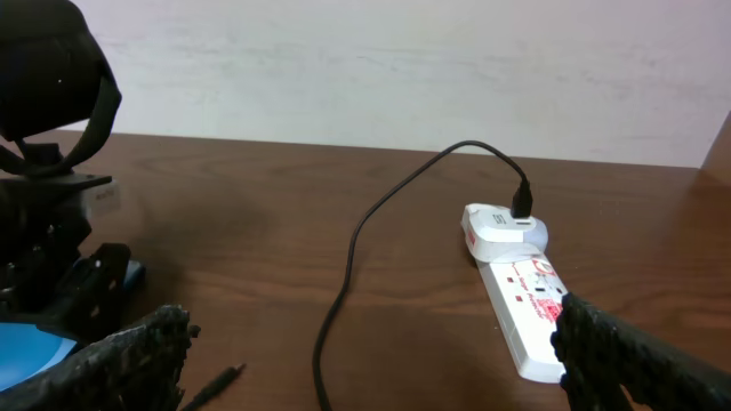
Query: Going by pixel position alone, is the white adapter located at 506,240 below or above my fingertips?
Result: In the picture, the white adapter located at 506,240 is above the fingertips.
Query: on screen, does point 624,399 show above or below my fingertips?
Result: In the shot, point 624,399 is below the fingertips.
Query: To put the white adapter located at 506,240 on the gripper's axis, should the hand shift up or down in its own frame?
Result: Shift down.
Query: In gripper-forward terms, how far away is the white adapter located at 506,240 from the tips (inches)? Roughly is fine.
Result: I'd say 9 in.
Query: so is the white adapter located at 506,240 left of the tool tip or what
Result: No
